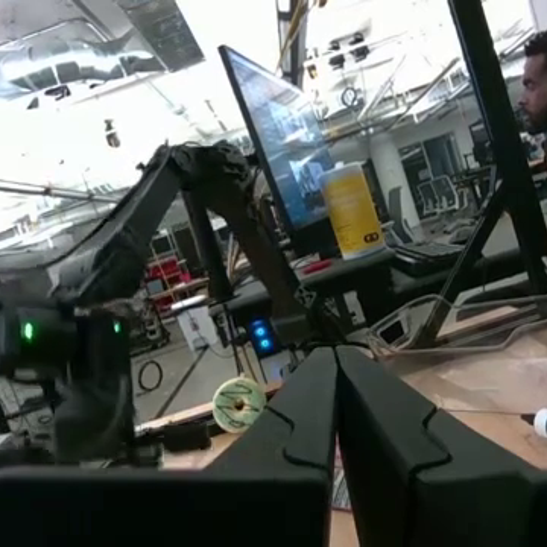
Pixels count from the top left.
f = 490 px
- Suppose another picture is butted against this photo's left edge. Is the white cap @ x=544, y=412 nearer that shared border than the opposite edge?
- no
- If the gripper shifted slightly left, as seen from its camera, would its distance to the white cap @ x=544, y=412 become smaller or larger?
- larger
